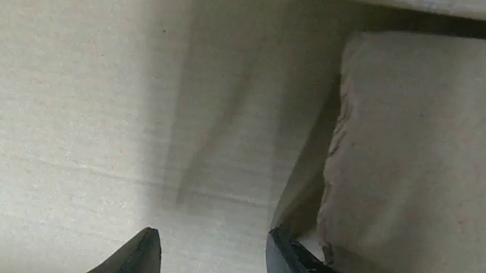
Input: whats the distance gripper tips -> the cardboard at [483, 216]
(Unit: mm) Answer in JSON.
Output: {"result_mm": 79}
